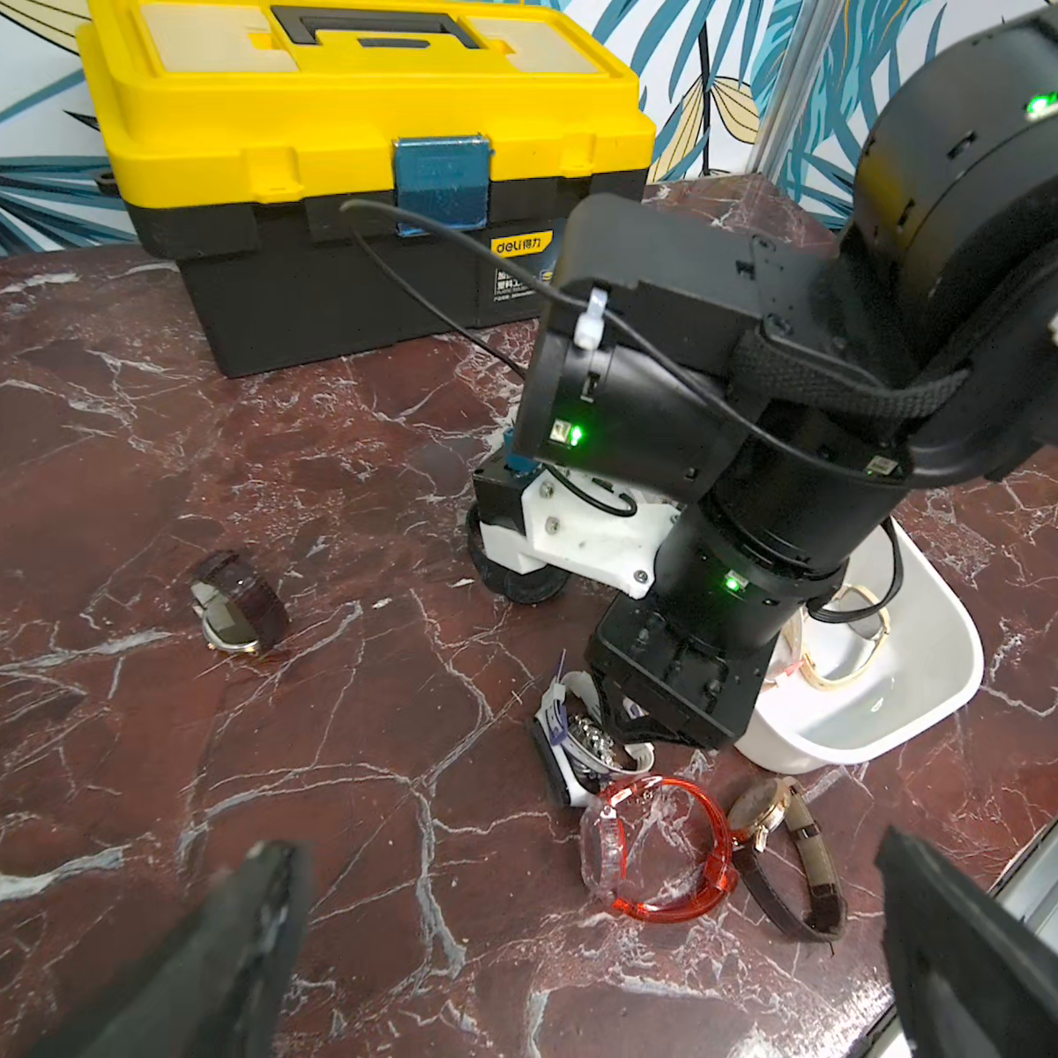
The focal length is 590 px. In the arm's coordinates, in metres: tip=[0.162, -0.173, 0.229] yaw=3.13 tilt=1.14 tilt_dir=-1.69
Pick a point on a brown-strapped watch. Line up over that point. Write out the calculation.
Brown-strapped watch: pixel (791, 851)
Where the gripper would land: (483, 960)
Error right in the picture ≈ 0.162 m
Error up in the picture ≈ 0.048 m
Picture right, in the arm's axes = (cos(yaw), sin(yaw)) = (cos(3.13), sin(3.13)) = (-1.000, 0.012)
Picture up, in the arm's axes = (-sin(yaw), cos(yaw)) = (-0.012, -1.000)
Move = error right × picture right + error up × picture up = 0.162 × (-1.000, 0.012) + 0.048 × (-0.012, -1.000) = (-0.163, -0.046) m
New position = tip + move = (0.162, -0.173) + (-0.163, -0.046) = (-0.001, -0.219) m
Distance to move = √((-0.163)² + (-0.046)²) = 0.169 m
Lined up before the move (within 0.02 m)? 0.169 ≥ 0.02, so no
